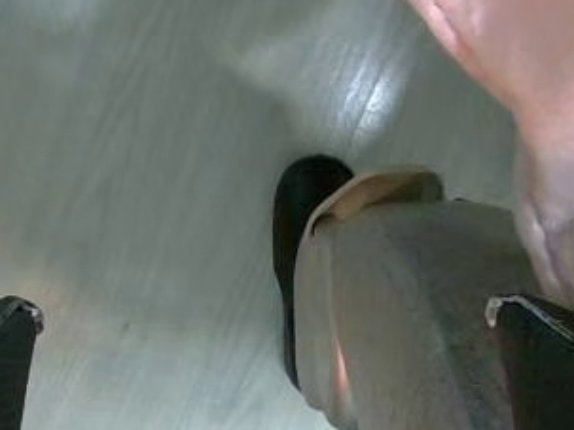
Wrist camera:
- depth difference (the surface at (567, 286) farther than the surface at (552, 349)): 2.6 centimeters
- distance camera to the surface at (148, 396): 61.5 centimeters
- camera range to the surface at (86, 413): 61.2 centimeters
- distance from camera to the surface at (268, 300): 60.9 centimeters
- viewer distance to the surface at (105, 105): 56.3 centimeters
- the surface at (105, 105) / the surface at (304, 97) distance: 14.6 centimeters
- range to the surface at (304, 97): 57.3 centimeters
